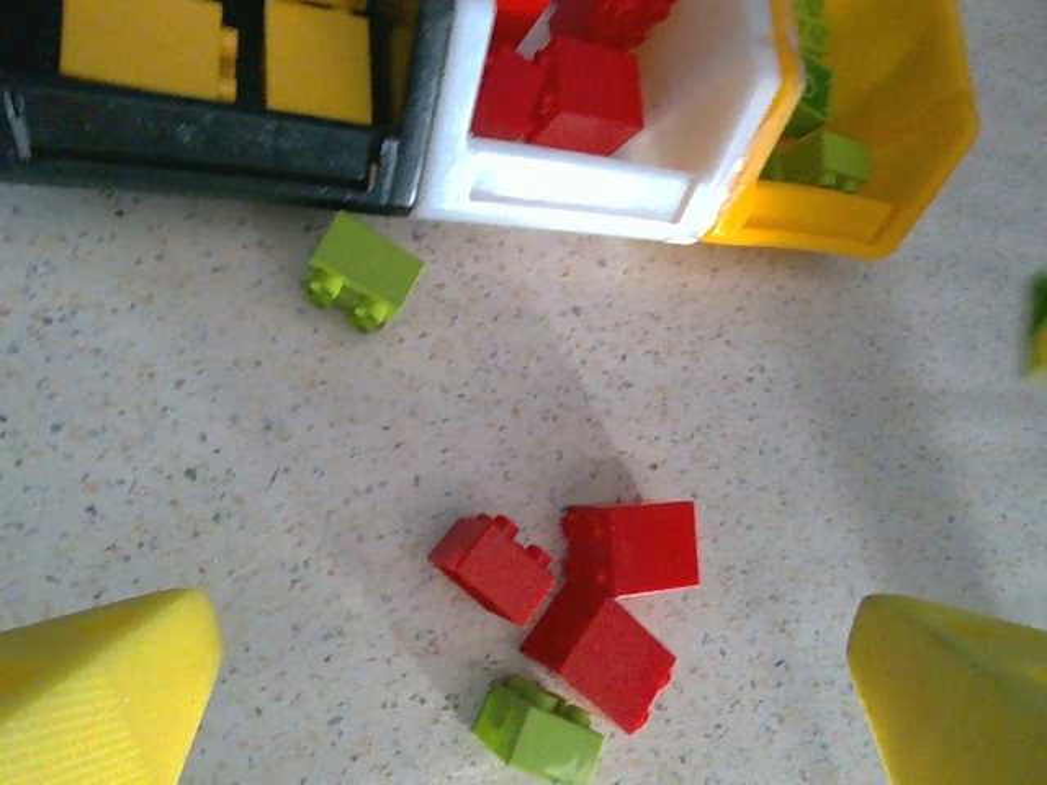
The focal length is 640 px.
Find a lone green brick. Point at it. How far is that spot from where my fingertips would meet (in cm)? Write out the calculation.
Where the fingertips would meet: at (532, 625), depth ~ 9.3 cm
Lone green brick: at (363, 270), depth ~ 20.0 cm
Forward = object depth - fingertip depth = 20.0 - 9.3 = 10.7 cm
Right of the fingertips ~ -5.1 cm
Down from the fingertips ~ -7.2 cm
Straight-line distance = sqrt(forward**2 + right**2 + down**2) = sqrt(10.7**2 + (-5.1)**2 + (-7.2)**2) = 13.9 cm
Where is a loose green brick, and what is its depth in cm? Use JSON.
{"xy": [537, 731], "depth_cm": 20.3}
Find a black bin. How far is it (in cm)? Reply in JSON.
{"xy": [213, 144], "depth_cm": 18.0}
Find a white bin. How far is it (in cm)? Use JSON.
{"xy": [573, 183], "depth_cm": 22.7}
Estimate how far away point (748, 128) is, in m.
0.232
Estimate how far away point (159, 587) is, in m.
0.191
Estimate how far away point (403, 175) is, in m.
0.200
